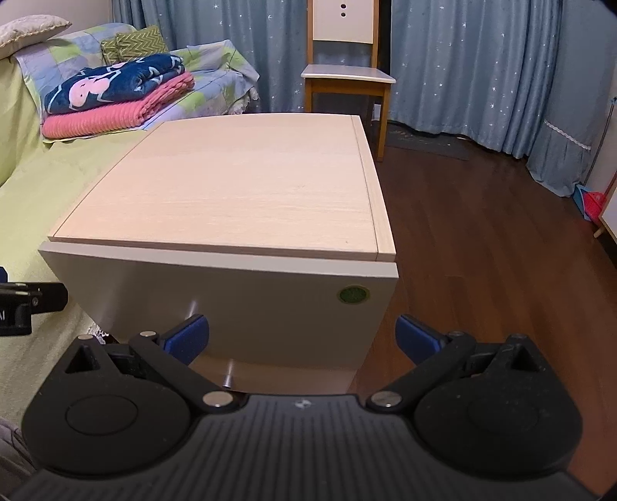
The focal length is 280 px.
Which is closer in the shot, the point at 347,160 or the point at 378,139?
the point at 347,160

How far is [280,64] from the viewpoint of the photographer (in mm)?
1327

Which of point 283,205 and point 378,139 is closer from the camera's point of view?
point 283,205

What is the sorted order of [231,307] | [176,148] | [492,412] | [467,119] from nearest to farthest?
[492,412], [231,307], [176,148], [467,119]

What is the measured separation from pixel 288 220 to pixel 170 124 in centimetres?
37.9

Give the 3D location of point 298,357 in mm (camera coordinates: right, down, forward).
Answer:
(-7, 134, 322)

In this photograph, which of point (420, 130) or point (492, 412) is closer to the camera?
point (492, 412)

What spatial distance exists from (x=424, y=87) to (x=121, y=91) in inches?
57.65

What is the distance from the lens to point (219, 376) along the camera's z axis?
1.333ft

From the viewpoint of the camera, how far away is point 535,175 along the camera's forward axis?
1.283 m

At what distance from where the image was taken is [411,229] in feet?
3.106

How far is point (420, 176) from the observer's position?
3.972 feet

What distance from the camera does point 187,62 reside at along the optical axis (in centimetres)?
118.6

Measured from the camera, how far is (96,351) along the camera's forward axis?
0.066 meters

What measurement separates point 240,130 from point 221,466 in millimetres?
436

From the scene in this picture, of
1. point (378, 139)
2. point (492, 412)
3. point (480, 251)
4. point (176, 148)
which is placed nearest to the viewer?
point (492, 412)

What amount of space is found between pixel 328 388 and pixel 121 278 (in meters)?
0.339

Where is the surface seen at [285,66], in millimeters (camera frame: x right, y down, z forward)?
(-101, -974, 1342)

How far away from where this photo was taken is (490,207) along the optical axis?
1.051m

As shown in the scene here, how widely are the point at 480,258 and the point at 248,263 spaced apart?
2.941 ft

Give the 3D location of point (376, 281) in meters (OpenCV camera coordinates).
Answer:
(0.055, 0.029, 0.212)

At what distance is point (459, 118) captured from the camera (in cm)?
143.9

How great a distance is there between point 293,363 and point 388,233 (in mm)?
207
